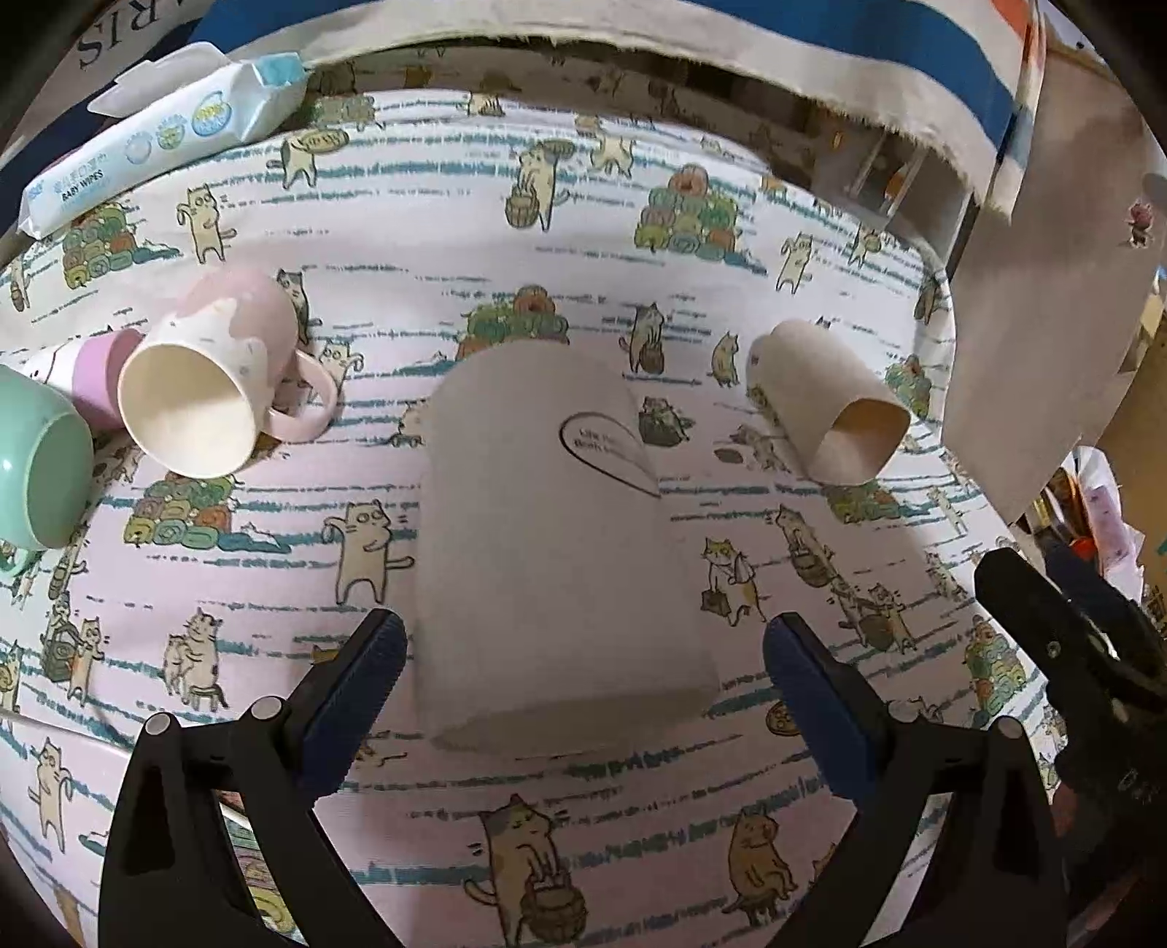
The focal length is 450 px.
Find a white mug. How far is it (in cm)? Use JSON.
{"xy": [555, 540], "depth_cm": 9.5}
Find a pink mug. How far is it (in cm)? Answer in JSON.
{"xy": [212, 387], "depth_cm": 17.9}
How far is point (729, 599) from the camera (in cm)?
18.1
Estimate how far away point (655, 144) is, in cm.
20.5
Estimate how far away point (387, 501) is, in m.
0.187
